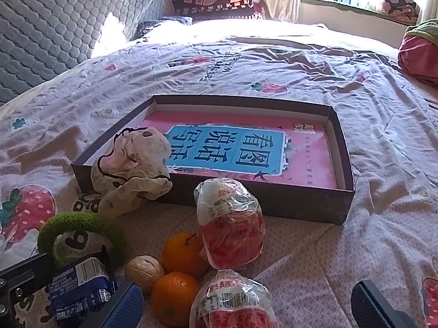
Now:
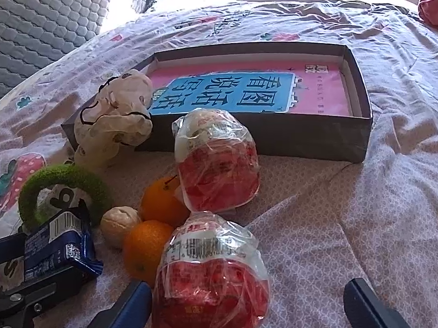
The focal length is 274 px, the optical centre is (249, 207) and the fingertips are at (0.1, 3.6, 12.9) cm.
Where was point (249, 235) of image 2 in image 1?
[264, 289]
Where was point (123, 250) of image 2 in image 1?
[152, 295]
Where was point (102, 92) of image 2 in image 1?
[117, 141]
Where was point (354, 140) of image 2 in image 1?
[338, 208]
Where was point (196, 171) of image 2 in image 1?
[218, 236]
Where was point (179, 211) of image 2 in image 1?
[200, 265]
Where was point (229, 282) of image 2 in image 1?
[257, 325]
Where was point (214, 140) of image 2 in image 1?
[234, 212]
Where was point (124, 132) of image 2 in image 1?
[150, 191]
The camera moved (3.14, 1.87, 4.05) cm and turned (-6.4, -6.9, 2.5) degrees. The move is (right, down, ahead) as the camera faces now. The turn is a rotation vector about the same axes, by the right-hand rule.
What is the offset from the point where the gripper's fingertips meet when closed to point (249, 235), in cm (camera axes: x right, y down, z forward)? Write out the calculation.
In image 1: (264, 289)
Lens distortion: small
Without the rotation = (264, 289) rotated by (6.4, 6.9, -2.5) degrees = (300, 256)
Shift in x = 300 - 249 = 51 px
Pixels from centre = 300 - 249 = 51 px
Depth = (focal length × move right - pixels from centre × move ahead) / shift = (274 × 3.14 - 51 × 4.05) / 51 = (860.36 - 206.55) / 51 = 653.81 / 51 = 12.8 cm
Right of the camera = (x - centre x) × depth / focal length = (249 - 249) × 12.8 / 274 = 0.0 cm
Down from the camera = (y - centre y) × depth / focal length = (235 - 207) × 12.8 / 274 = 1.3 cm
From the fingertips = (right, down, depth) - fingertips = (0.0, 1.3, 12.8) - (0.1, 3.6, 12.9) = (-0.1, -2.3, -0.1) cm
Would the fingertips close on that exact spot? no
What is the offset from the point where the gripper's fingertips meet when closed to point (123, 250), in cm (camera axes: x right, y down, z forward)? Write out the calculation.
In image 1: (152, 295)
Lens distortion: noticeable, but triangulation still works here
Without the rotation = (152, 295) rotated by (6.4, 6.9, -2.5) degrees = (193, 263)
Shift in x = 193 - 123 = 70 px
Pixels from centre = 193 - 249 = -56 px
Depth = (focal length × move right - pixels from centre × move ahead) / shift = (274 × 3.14 - (-56) × 4.05) / 70 = (860.36 - (-226.8)) / 70 = 1087.16 / 70 = 15.5 cm
Right of the camera ≈ -7.8 cm
Down from the camera ≈ 2.6 cm
From the fingertips = (right, down, depth) - fingertips = (-7.8, 2.6, 15.5) - (0.1, 3.6, 12.9) = (-7.9, -1.0, 2.6) cm
Would the fingertips close on that exact spot? no
